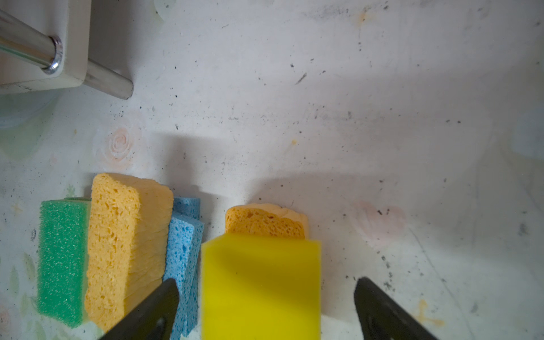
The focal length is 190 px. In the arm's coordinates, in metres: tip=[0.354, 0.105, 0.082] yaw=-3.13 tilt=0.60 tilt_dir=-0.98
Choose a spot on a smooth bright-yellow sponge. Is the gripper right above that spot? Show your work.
Smooth bright-yellow sponge: at (261, 273)
Where the gripper would land: (270, 280)
Error right in the picture ≈ -0.005 m
Error up in the picture ≈ 0.003 m
Picture right, in the arm's axes = (cos(yaw), sin(yaw)) = (cos(-3.13), sin(-3.13)) = (-1.000, -0.012)
Picture up, in the arm's axes = (-sin(yaw), cos(yaw)) = (0.012, -1.000)
Move = error right × picture right + error up × picture up = -0.005 × (-1.000, -0.012) + 0.003 × (0.012, -1.000) = (0.005, -0.003) m
Target = tip + move = (0.354, 0.105) + (0.005, -0.003) = (0.359, 0.102) m
Length of the move = √(0.005² + (-0.003)²) = 0.006 m
Lined up (within 0.02 m)? 0.006 < 0.02, so yes
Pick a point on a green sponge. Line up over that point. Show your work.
Green sponge: at (63, 214)
Where the gripper would land: (270, 280)
Error right in the picture ≈ -0.230 m
Error up in the picture ≈ 0.021 m
Picture right, in the arm's axes = (cos(yaw), sin(yaw)) = (cos(-3.13), sin(-3.13)) = (-1.000, -0.012)
Picture up, in the arm's axes = (-sin(yaw), cos(yaw)) = (0.012, -1.000)
Move = error right × picture right + error up × picture up = -0.230 × (-1.000, -0.012) + 0.021 × (0.012, -1.000) = (0.230, -0.018) m
Target = tip + move = (0.354, 0.105) + (0.230, -0.018) = (0.584, 0.087) m
Length of the move = √(0.230² + (-0.018)²) = 0.231 m
Already lined up (within 0.02 m)? 0.231 ≥ 0.02, so no
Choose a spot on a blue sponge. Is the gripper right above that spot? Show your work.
Blue sponge: at (186, 229)
Where the gripper would land: (270, 280)
Error right in the picture ≈ -0.085 m
Error up in the picture ≈ 0.013 m
Picture right, in the arm's axes = (cos(yaw), sin(yaw)) = (cos(-3.13), sin(-3.13)) = (-1.000, -0.012)
Picture up, in the arm's axes = (-sin(yaw), cos(yaw)) = (0.012, -1.000)
Move = error right × picture right + error up × picture up = -0.085 × (-1.000, -0.012) + 0.013 × (0.012, -1.000) = (0.085, -0.012) m
Target = tip + move = (0.354, 0.105) + (0.085, -0.012) = (0.439, 0.093) m
Length of the move = √(0.085² + (-0.012)²) = 0.086 m
Lined up (within 0.02 m)? 0.086 ≥ 0.02, so no
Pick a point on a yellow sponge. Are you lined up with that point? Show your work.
Yellow sponge: at (131, 202)
Where the gripper would land: (270, 280)
Error right in the picture ≈ -0.107 m
Error up in the picture ≈ 0.036 m
Picture right, in the arm's axes = (cos(yaw), sin(yaw)) = (cos(-3.13), sin(-3.13)) = (-1.000, -0.012)
Picture up, in the arm's axes = (-sin(yaw), cos(yaw)) = (0.012, -1.000)
Move = error right × picture right + error up × picture up = -0.107 × (-1.000, -0.012) + 0.036 × (0.012, -1.000) = (0.107, -0.035) m
Target = tip + move = (0.354, 0.105) + (0.107, -0.035) = (0.461, 0.070) m
Length of the move = √(0.107² + (-0.035)²) = 0.113 m
Lined up (within 0.02 m)? 0.113 ≥ 0.02, so no
